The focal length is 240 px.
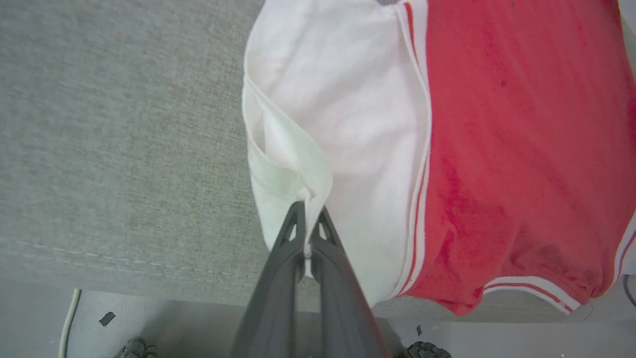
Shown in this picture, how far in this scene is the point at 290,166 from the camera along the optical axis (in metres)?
0.10

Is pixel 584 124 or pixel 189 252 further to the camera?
pixel 584 124

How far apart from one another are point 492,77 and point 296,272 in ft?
0.59

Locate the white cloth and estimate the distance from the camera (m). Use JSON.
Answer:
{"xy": [343, 114], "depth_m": 0.117}

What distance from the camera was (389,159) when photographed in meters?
0.12

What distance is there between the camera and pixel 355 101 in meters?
0.12

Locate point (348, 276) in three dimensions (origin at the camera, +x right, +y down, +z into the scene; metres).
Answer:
(0.009, 0.025, 0.069)

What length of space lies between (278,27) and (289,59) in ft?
0.05

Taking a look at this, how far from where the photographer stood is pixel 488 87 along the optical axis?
0.16 m

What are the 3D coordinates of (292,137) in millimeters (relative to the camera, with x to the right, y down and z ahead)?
(-10, -22, 102)

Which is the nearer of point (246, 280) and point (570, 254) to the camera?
point (246, 280)

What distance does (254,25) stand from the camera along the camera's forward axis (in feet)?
0.34

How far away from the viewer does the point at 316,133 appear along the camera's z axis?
0.12 meters

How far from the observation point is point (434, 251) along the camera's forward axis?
14.0cm

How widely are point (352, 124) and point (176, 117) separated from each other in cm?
7.8

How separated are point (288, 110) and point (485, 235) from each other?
0.14m

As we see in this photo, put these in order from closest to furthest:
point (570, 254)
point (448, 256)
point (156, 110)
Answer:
point (156, 110)
point (448, 256)
point (570, 254)

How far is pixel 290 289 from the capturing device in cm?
6.6
